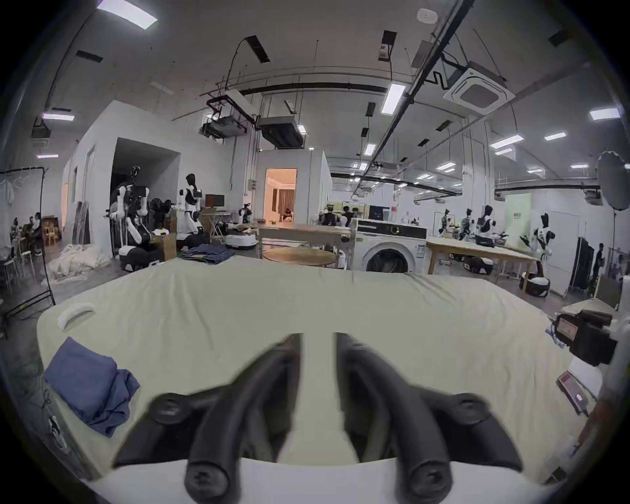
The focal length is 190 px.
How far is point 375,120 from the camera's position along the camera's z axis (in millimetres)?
6470

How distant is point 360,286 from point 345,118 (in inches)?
331.45

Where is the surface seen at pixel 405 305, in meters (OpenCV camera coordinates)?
(0.320, 0.188, 0.601)

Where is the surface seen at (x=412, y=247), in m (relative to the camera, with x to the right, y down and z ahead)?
(0.761, -0.042, 1.332)

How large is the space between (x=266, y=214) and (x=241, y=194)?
1.368m

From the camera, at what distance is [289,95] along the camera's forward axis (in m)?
5.113

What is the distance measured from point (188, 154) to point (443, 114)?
336.00 inches

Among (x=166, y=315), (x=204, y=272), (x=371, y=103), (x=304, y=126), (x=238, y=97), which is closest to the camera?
(x=166, y=315)

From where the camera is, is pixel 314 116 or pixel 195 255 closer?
pixel 195 255

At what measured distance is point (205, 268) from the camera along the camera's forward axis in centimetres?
78.5

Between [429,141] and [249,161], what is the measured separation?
846.6 centimetres

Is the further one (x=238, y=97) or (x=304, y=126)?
(x=304, y=126)

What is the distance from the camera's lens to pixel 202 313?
0.443 meters

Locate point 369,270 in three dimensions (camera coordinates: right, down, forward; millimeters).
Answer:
(428, 140, 1439)

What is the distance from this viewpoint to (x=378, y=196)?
7592 mm

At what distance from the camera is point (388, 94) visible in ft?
8.580

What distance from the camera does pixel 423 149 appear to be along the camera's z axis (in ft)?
25.045

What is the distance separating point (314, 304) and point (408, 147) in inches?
397.12

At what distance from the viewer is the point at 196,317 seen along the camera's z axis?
0.416 meters

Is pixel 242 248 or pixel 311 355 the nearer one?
pixel 311 355

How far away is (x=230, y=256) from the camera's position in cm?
103.4

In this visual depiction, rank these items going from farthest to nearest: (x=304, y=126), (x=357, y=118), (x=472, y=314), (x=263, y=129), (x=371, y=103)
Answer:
(x=304, y=126) → (x=357, y=118) → (x=371, y=103) → (x=263, y=129) → (x=472, y=314)

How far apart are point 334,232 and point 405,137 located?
9039mm
